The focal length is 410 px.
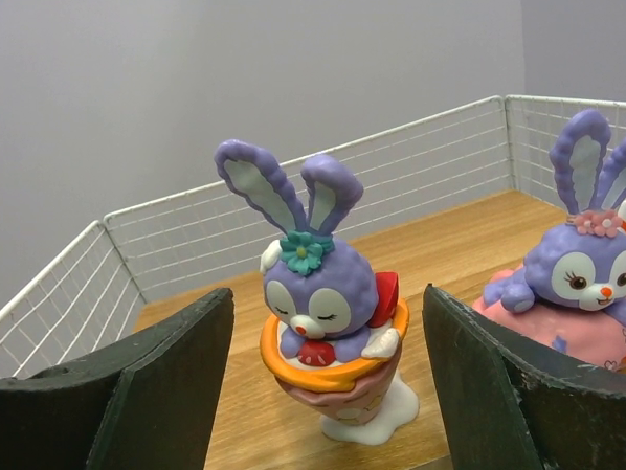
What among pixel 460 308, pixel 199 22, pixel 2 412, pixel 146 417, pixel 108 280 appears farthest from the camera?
pixel 199 22

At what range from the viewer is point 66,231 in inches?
18.43

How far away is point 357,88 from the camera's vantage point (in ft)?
1.576

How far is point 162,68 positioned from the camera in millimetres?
433

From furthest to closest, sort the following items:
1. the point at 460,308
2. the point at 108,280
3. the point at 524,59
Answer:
the point at 524,59 → the point at 108,280 → the point at 460,308

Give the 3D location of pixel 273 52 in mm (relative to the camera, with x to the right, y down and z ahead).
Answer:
(-42, -196, 449)

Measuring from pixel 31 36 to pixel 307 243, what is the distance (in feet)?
1.433

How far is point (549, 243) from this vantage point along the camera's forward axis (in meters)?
0.129

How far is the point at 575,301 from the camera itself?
12.7cm

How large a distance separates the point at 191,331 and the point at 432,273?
0.161 m

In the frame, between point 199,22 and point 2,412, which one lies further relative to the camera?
point 199,22

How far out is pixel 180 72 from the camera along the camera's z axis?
1.435 ft

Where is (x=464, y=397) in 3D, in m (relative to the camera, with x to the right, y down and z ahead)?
(0.038, 0.040, 0.100)

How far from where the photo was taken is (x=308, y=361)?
0.125 metres

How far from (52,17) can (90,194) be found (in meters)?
0.172

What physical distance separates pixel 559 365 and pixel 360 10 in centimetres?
46.6

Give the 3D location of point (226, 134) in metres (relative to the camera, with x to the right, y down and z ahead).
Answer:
(-0.096, -0.112, 0.466)

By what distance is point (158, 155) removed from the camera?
0.460 meters

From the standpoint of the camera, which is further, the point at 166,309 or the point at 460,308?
the point at 166,309

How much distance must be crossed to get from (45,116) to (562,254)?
480 mm

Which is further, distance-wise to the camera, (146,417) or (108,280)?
(108,280)

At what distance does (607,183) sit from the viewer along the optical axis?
0.121m

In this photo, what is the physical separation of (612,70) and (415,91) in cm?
20.6
